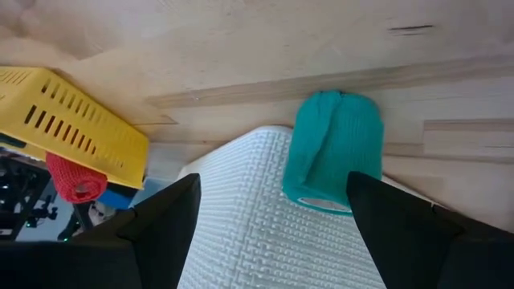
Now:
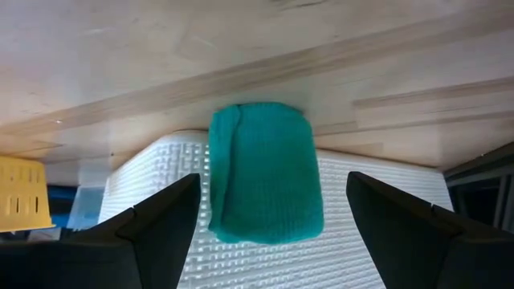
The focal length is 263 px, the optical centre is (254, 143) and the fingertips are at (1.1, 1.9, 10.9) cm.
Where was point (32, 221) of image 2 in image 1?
[130, 178]
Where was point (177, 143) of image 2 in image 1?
[274, 131]
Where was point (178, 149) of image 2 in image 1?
[274, 136]
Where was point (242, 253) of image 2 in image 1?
[305, 229]
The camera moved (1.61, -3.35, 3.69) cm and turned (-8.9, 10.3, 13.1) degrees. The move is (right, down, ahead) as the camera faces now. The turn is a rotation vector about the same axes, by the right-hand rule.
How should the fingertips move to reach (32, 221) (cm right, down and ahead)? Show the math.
In image 1: (130, 178)
Lens distortion: small
Corrected for the turn = (130, 178) rotated by (8.9, -10.3, -13.1) degrees = (77, 174)
Shift in y = 174 - 221 = -47 px
Pixels from centre = 174 - 143 = 31 px
Depth = (focal length * move down - pixels from centre * move ahead) / shift = (263 * (-3.35) - 31 * 3.69) / (-47) = (-881.05 - 114.39) / (-47) = -995.44 / (-47) = 21.2 cm
Right of the camera: about -18.2 cm
Down from the camera: about 6.3 cm
From the fingertips = (right, down, depth) - fingertips = (-18.2, 6.3, 21.2) - (1.1, 1.9, 10.9) = (-19.3, 4.4, 10.3) cm
If I closed now, would that point be between the fingertips? no
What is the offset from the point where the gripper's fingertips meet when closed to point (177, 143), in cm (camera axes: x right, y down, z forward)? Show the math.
In image 1: (274, 131)
Lens distortion: small
Corrected for the turn = (274, 131) rotated by (8.9, -10.3, -13.1) degrees = (219, 91)
Shift in y = 91 - 143 = -52 px
Pixels from centre = 91 - 143 = -52 px
Depth = (focal length * move down - pixels from centre * move ahead) / shift = (263 * (-3.35) - (-52) * 3.69) / (-52) = (-881.05 - (-191.88)) / (-52) = -689.17 / (-52) = 13.3 cm
Right of the camera = (x - centre x) * depth / focal length = (177 - 254) * 13.3 / 263 = -3.9 cm
Down from the camera = (y - centre y) * depth / focal length = (143 - 143) * 13.3 / 263 = 0.0 cm
From the fingertips = (right, down, depth) - fingertips = (-3.9, 0.0, 13.3) - (1.1, 1.9, 10.9) = (-5.0, -1.9, 2.4) cm
If I closed now, would that point be between the fingertips? no
